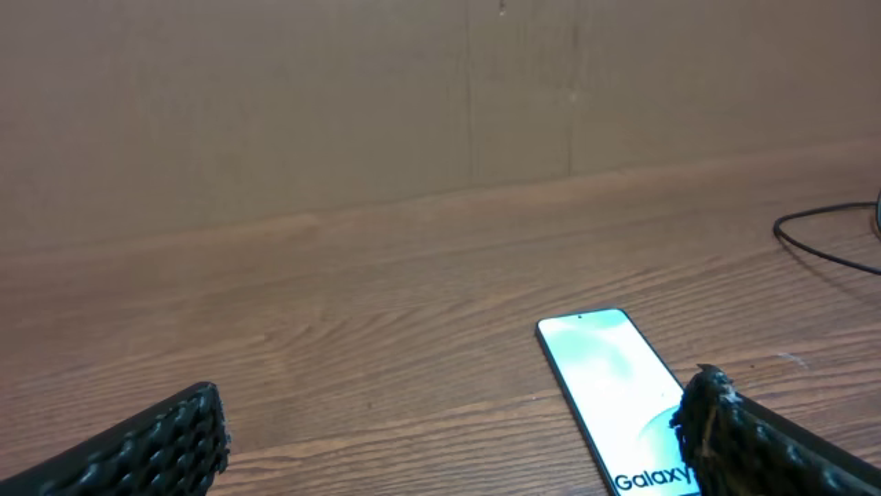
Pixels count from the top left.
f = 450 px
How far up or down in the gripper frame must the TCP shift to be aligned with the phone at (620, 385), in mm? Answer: The up/down offset of the phone at (620, 385) from the tool axis, in the end effector's frame, is 142 millimetres down.
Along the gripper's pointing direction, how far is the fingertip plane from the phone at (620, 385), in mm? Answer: The gripper's remaining advance to be level with the phone at (620, 385) is 159 millimetres.
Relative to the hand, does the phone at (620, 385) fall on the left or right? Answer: In this image, the phone at (620, 385) sits on the gripper's right.
